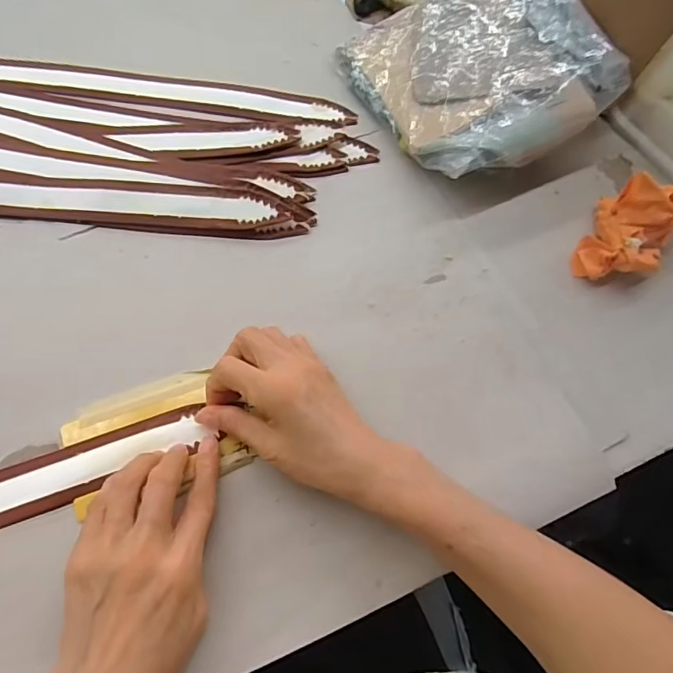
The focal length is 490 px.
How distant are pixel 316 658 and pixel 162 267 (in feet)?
1.243

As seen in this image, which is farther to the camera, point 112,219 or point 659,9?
point 659,9

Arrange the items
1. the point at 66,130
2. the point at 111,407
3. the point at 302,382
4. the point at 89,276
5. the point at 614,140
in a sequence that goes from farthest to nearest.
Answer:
1. the point at 614,140
2. the point at 66,130
3. the point at 89,276
4. the point at 111,407
5. the point at 302,382

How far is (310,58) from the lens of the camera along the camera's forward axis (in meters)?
0.513

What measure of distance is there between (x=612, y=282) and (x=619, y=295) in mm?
13

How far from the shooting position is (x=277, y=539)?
12.31 inches

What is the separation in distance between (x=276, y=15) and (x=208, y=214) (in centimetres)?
28.9

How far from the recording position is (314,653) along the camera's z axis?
1.506 ft

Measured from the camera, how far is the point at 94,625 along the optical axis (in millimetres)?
244

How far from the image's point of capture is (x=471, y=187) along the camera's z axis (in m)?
0.462

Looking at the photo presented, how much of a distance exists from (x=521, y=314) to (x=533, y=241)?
7.9cm

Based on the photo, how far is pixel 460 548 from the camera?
0.285 metres

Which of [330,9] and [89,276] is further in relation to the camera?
[330,9]

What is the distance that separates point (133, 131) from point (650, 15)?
47.5 cm

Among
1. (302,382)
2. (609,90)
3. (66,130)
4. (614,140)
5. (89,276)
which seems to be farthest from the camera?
(614,140)

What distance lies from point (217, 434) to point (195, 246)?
0.526 feet

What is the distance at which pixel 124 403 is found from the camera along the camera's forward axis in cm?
33.6

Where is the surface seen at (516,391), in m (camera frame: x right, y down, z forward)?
(0.135, 0.041, 0.382)

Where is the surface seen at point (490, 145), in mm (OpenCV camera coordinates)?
(128, -161, 417)

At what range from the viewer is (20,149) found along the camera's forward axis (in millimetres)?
406

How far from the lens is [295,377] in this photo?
30.0 centimetres

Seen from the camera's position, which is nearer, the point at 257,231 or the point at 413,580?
the point at 413,580

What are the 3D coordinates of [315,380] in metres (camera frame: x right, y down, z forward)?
(-0.014, 0.027, 0.308)
